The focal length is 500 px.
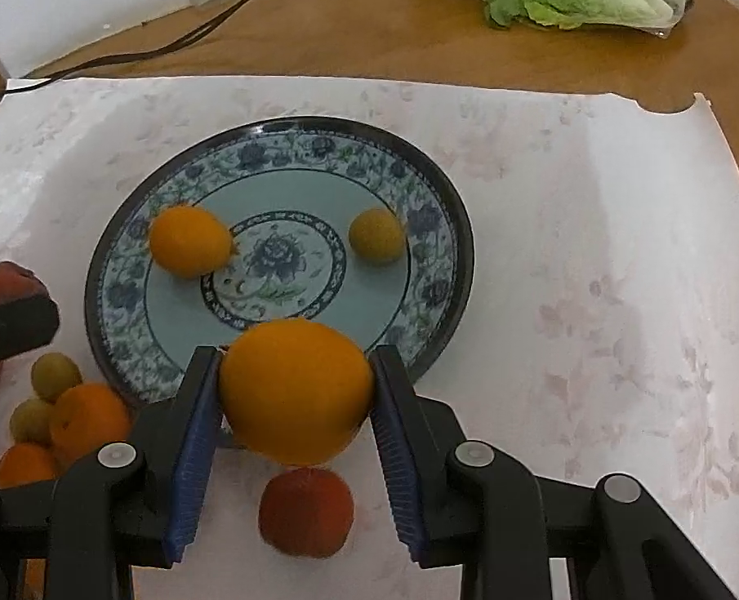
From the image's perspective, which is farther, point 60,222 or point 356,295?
point 60,222

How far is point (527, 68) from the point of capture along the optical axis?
30.6cm

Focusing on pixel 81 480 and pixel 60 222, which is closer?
pixel 81 480

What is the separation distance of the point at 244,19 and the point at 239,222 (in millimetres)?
254

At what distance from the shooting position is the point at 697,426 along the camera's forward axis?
166 millimetres

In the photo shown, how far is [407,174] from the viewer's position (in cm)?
23.7

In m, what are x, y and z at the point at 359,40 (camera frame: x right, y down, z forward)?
(-0.003, -0.194, 0.343)

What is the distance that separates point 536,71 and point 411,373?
24.0cm

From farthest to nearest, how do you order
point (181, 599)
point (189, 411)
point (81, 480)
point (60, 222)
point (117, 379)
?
point (60, 222) > point (117, 379) > point (181, 599) > point (189, 411) > point (81, 480)

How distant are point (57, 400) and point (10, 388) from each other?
64 mm

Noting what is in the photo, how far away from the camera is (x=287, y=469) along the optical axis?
18.1cm

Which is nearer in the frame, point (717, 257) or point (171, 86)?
point (717, 257)

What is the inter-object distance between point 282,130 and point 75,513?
0.764ft

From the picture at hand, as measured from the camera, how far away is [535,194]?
238mm

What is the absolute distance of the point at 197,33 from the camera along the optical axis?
1.235 feet

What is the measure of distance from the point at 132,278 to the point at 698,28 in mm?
484

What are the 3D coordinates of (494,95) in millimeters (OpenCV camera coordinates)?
(80, -122, 285)

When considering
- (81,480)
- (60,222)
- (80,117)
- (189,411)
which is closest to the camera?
(81,480)

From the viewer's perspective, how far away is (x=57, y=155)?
0.297 m

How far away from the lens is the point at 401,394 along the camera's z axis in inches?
4.00

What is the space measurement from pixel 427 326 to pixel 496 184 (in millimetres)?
94

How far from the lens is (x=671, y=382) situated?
178mm

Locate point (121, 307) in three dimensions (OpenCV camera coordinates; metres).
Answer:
(-0.113, 0.006, 0.212)
